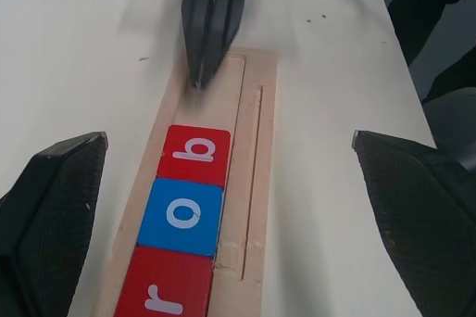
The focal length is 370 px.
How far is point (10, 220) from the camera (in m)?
0.062
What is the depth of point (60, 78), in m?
0.228
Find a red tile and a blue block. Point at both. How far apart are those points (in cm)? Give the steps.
Red tile: pixel (167, 286), depth ~ 13.4 cm
Blue block: pixel (183, 209), depth ~ 15.3 cm
Difference across the image ~ 2.4 cm
Depth difference = 15.3 - 13.4 = 1.9 cm
Distance = sqrt(difference across the image**2 + depth difference**2) = sqrt(2.4**2 + 1.9**2) = 3.1 cm
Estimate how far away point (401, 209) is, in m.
0.080
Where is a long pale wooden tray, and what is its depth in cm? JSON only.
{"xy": [236, 104], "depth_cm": 20.6}
